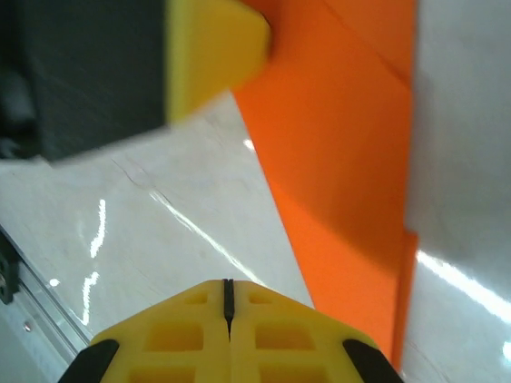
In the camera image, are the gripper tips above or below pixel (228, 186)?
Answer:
below
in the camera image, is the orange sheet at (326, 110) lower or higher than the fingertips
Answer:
higher
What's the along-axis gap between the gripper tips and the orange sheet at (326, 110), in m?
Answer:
0.036 metres
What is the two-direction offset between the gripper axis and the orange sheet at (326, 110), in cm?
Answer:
2.9 centimetres right, 4.0 centimetres up
